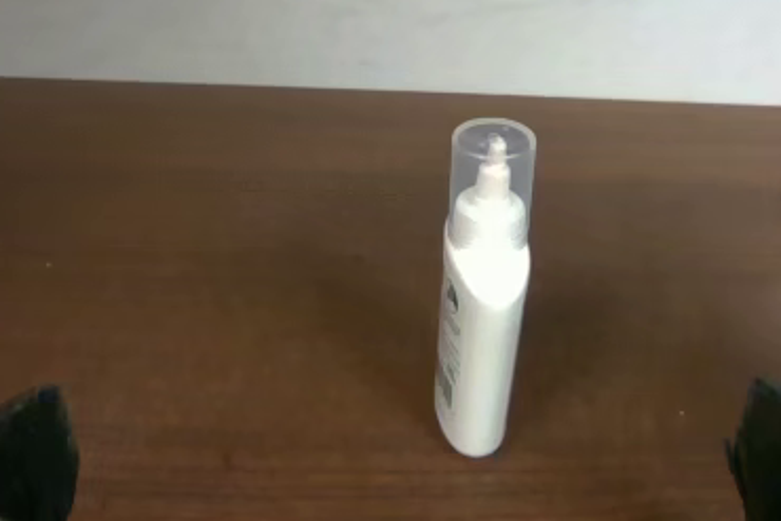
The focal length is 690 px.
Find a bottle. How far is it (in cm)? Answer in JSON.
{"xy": [486, 256], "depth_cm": 24.5}
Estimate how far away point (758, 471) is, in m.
0.090
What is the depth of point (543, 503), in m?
0.272
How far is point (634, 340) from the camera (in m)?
0.354
